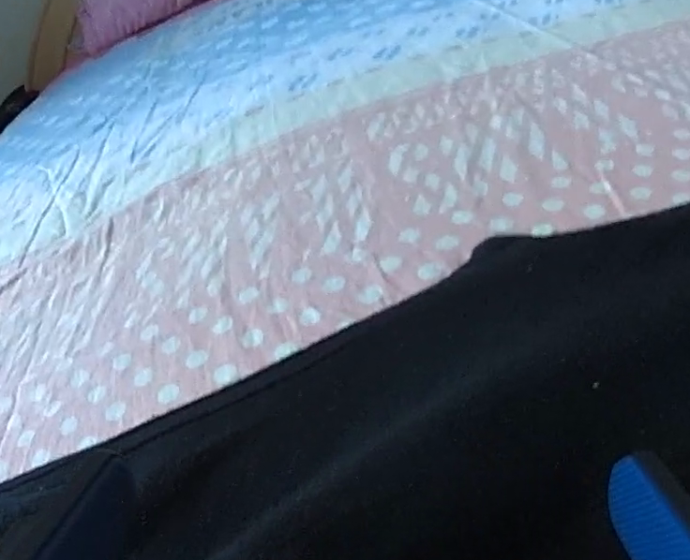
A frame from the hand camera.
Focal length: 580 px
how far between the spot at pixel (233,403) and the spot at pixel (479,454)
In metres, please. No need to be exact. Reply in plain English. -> Straight-line distance, the spot at pixel (233,403) to the spot at pixel (479,454): 0.09 meters.
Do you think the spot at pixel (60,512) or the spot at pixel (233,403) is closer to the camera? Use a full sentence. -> Of the spot at pixel (60,512) and the spot at pixel (233,403), the lower depth value goes to the spot at pixel (60,512).
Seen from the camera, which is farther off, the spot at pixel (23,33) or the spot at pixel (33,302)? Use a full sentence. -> Of the spot at pixel (23,33) and the spot at pixel (33,302), the one farther from the camera is the spot at pixel (23,33).
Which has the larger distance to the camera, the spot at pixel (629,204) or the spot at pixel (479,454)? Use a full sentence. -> In this photo, of the spot at pixel (629,204) and the spot at pixel (479,454), the more distant one is the spot at pixel (629,204).
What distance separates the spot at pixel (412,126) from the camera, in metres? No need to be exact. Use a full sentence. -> The camera is separated from the spot at pixel (412,126) by 0.33 meters.
